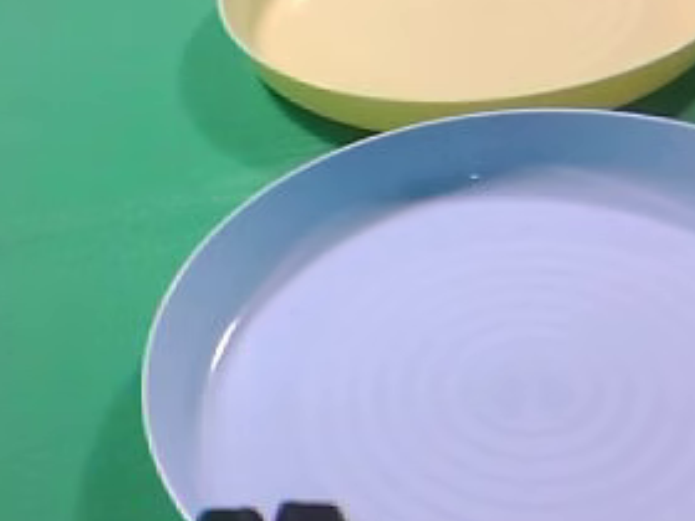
Operator: How far from the camera would you say the point at column 316, row 155 is?
Robot: That's 42.1 cm.
Operator: What is the distance between the point at column 33, row 413 and the point at column 316, row 155, measured point to point?
Robot: Straight line: 13.9 cm.
Operator: Distance of the point at column 132, row 395 from the lens?
Robot: About 33.8 cm from the camera.
Operator: What depth does the camera see the point at column 33, row 413 at?
Robot: It's 33.7 cm away.
Operator: depth from camera for the point at column 237, row 380
Robot: Approximately 33.0 cm.
Operator: How much distance separates the camera from the point at column 398, row 269?
Robot: The depth is 36.0 cm.
